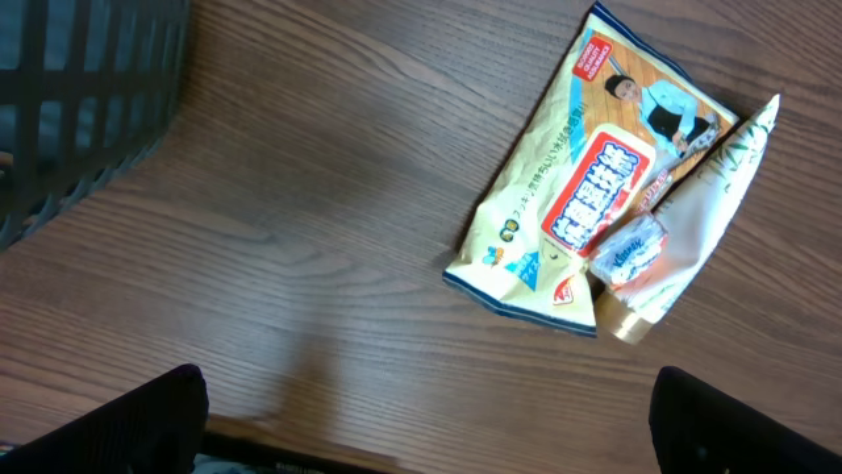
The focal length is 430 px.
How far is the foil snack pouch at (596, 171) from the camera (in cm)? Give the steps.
Physical size ≈ 23.2 cm
Opposite edges: (507, 315), (667, 60)
Apparent size = sqrt((667 - 507)^2 + (315 - 60)^2) = 301 px
Distance from the camera = focal length * physical size / apparent size = 430 * 23.2 / 301 = 33.1 cm
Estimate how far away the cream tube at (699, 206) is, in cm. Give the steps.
Physical size ≈ 20.9 cm
Opposite edges: (617, 335), (763, 108)
Apparent size = sqrt((763 - 617)^2 + (335 - 108)^2) = 270 px
Distance from the camera = focal length * physical size / apparent size = 430 * 20.9 / 270 = 33.3 cm
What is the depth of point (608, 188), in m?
0.332
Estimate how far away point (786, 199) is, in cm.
37.6
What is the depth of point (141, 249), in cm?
32.9
